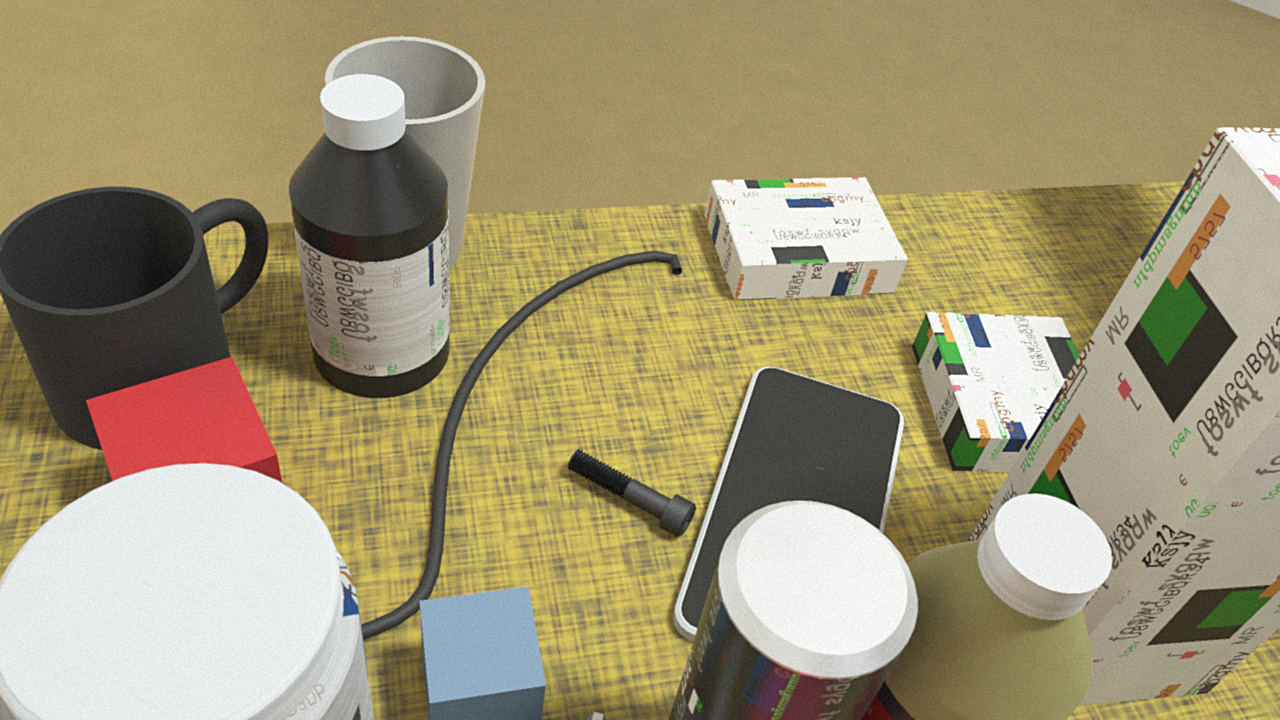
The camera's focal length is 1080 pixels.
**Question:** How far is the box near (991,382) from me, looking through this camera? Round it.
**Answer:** About 19 in.

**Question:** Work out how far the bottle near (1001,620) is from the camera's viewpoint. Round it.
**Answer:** About 11 in.

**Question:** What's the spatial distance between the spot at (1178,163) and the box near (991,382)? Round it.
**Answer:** About 64 in.

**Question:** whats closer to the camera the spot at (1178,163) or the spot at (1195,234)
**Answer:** The spot at (1195,234).

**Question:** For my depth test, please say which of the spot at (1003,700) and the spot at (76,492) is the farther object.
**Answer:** The spot at (76,492).

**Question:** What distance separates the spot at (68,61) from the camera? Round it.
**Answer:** About 67 in.

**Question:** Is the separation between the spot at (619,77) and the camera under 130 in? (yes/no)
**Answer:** Yes.

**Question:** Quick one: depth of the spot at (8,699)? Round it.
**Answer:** About 9 in.

